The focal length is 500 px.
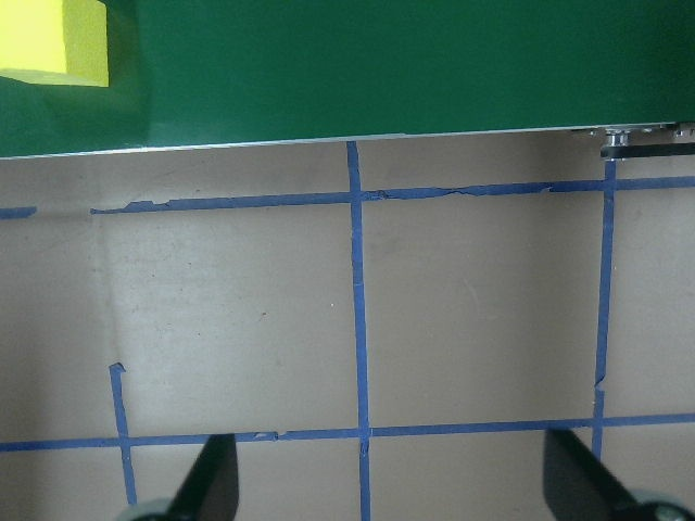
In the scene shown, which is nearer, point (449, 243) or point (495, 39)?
point (495, 39)

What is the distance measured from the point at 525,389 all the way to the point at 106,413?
0.426 m

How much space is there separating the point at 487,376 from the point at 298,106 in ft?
1.043

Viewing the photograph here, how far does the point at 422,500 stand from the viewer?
0.529 meters

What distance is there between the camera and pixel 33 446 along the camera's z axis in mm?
519

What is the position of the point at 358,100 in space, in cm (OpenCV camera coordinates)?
(0.5, -12.2, 38.5)

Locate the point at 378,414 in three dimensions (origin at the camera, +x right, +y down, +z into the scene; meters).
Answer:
(0.027, 0.158, 0.513)

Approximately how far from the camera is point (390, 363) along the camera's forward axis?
1.652 feet

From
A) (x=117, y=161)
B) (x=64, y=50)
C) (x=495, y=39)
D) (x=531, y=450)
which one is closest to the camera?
(x=64, y=50)

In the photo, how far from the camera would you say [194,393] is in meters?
0.509

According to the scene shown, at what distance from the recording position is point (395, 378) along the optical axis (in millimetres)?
506

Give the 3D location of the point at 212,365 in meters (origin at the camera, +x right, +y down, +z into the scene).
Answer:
(-0.140, 0.106, 0.504)

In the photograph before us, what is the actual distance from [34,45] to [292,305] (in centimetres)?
29.2

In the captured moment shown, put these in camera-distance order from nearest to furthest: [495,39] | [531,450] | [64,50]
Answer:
1. [64,50]
2. [495,39]
3. [531,450]

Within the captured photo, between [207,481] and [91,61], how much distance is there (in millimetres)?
353

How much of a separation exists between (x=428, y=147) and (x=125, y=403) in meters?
0.395

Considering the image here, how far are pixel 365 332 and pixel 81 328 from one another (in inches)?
11.07

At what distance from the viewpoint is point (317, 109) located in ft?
1.265

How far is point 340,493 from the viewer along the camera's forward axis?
52.8 cm

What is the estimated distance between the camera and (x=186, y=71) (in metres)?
0.381

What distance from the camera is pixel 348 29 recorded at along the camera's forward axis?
37.8 centimetres

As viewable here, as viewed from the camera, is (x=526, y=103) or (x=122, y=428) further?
(x=122, y=428)

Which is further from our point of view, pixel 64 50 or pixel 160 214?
pixel 160 214
